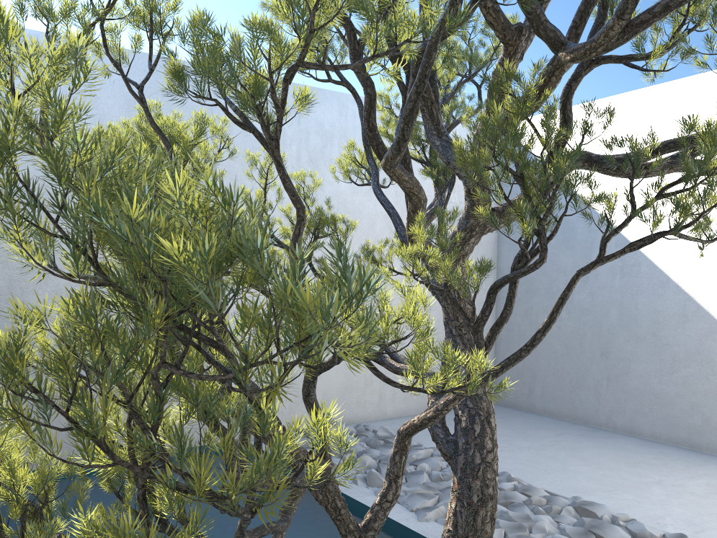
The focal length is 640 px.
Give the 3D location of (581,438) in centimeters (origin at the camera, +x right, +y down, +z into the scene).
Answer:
(177, 134, 497)

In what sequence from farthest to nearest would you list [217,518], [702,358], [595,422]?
[595,422]
[702,358]
[217,518]

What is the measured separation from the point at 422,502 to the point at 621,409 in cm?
252

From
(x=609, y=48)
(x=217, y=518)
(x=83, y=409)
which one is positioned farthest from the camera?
(x=217, y=518)

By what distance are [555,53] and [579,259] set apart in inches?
169

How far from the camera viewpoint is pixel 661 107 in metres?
4.97

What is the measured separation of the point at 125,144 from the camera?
2.18ft

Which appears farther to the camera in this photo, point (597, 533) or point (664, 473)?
point (664, 473)

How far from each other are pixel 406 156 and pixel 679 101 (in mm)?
3868

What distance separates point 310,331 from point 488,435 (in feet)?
5.84

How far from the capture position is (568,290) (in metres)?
1.53

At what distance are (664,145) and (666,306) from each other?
3603 millimetres

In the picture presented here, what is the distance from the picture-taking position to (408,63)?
180 centimetres

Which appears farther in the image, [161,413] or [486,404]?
[486,404]

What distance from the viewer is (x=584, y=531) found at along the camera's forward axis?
3042mm

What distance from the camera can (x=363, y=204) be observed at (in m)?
5.43

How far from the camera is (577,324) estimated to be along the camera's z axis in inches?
218

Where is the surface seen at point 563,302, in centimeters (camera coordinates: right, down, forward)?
(49, 8, 154)

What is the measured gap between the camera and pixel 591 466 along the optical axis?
4.21 metres

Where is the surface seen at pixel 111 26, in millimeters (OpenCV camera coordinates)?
(-580, -567, 1542)

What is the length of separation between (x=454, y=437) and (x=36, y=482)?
130cm

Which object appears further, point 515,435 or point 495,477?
point 515,435

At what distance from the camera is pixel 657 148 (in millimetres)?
1698
